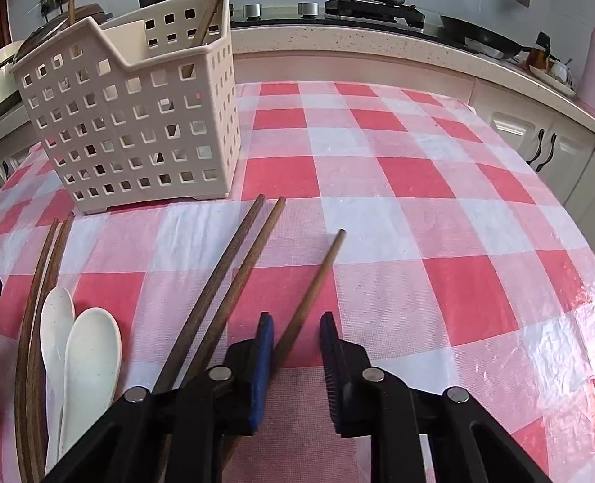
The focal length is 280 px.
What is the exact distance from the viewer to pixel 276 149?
0.241 metres

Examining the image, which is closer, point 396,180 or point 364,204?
point 364,204

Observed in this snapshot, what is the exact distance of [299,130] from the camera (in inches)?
10.52

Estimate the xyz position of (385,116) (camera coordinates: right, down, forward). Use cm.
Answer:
(10.7, -15.2, 30.1)

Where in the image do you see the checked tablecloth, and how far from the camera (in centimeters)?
[430, 182], 21.0 centimeters

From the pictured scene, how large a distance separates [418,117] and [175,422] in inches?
14.82

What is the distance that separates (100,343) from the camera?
10.4cm

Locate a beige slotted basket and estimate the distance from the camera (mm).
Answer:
(137,115), 134 mm

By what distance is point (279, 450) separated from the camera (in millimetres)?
92

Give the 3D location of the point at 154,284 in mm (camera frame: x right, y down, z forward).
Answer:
(-84, 24, 146)

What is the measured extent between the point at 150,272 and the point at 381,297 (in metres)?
0.135

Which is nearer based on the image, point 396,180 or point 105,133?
point 105,133

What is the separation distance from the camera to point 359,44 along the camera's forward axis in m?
0.336

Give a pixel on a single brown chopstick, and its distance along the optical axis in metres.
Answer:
(317, 277), 0.150 metres

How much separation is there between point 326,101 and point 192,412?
0.357 m

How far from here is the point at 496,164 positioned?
0.244 m

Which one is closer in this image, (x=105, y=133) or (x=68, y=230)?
(x=105, y=133)

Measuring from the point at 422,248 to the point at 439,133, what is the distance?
0.198 metres

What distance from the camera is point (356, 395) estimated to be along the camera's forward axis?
70 mm

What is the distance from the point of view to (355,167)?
22.1 centimetres
